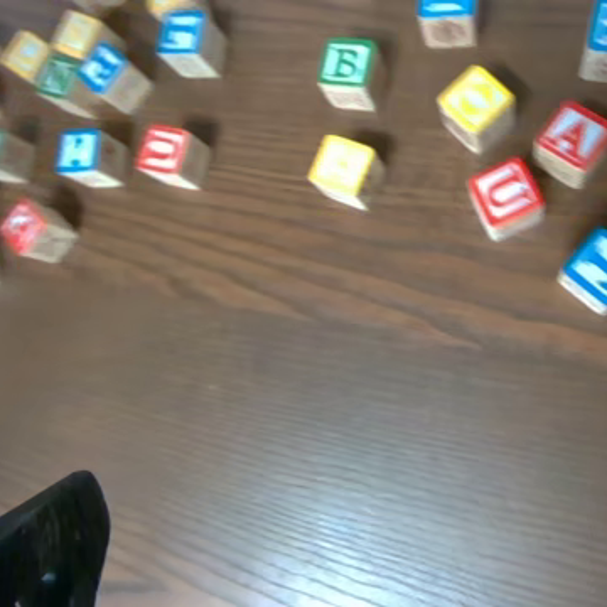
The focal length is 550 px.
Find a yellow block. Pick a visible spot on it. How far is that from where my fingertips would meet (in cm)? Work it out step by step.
Where the fingertips would meet: at (363, 501), depth: about 9.5 cm
Yellow block: at (474, 100), depth: about 29.7 cm
Forward = object depth - fingertip depth = 29.7 - 9.5 = 20.2 cm
Right of the fingertips: about 6.0 cm
Down from the fingertips: about -14.4 cm
Straight-line distance = sqrt(forward^2 + right^2 + down^2) = sqrt(20.2^2 + 6.0^2 + (-14.4)^2) = 25.5 cm
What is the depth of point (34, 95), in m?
0.423
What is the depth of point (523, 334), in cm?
30.4
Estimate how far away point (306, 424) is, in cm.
32.9
